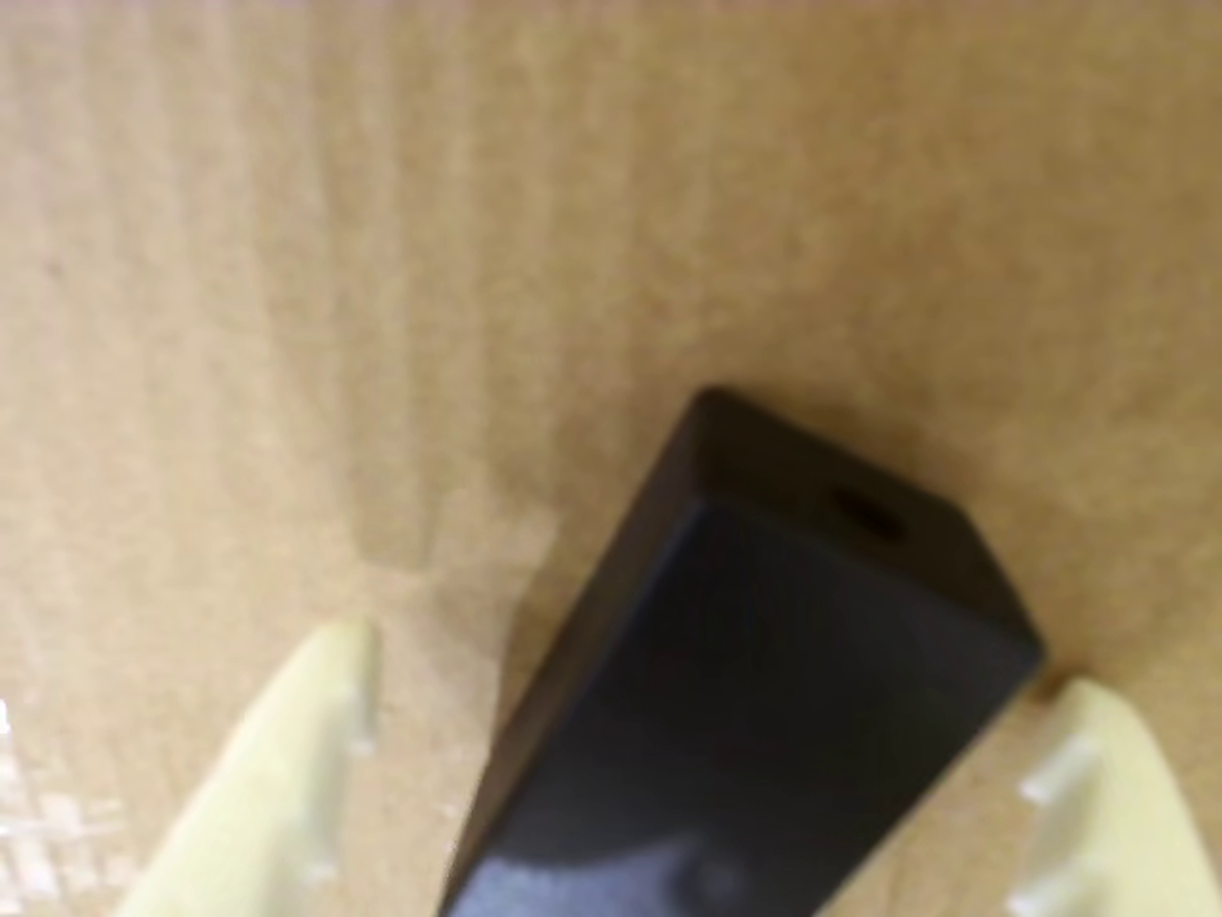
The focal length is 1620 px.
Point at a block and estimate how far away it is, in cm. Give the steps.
Location: (795, 635)
Endpoints: (563, 632), (896, 824)
Apparent size = sqrt((896 - 563)^2 + (824 - 632)^2) = 384 px
Physical size ≈ 2.6 cm
Distance = focal length * physical size / apparent size = 1620 * 2.6 / 384 = 11.0 cm
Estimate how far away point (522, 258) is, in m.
0.11
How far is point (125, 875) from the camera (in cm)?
13.7
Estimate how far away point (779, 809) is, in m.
0.11
